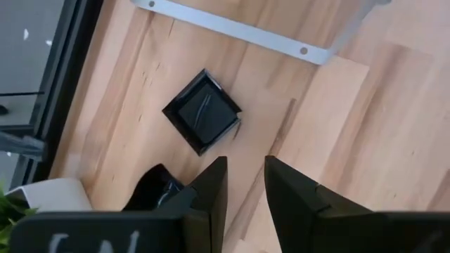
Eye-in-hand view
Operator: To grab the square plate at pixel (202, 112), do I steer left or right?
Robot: Left
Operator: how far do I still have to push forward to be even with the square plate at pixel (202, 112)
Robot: Approximately 0.130 m
